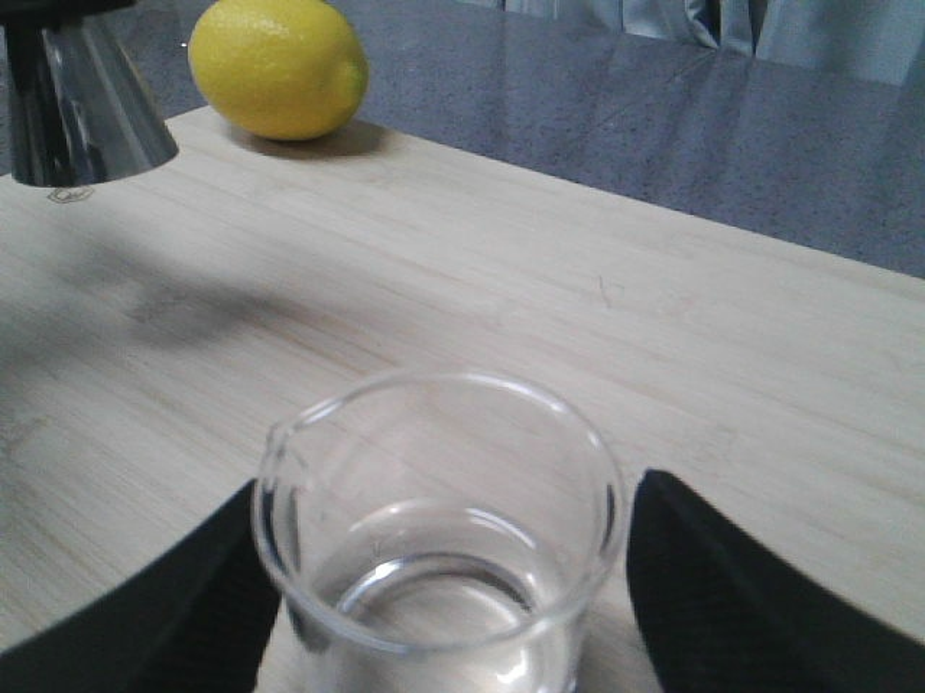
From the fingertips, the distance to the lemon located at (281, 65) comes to 244 mm.
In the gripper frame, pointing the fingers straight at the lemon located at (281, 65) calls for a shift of 76 mm to the left and 70 mm up.
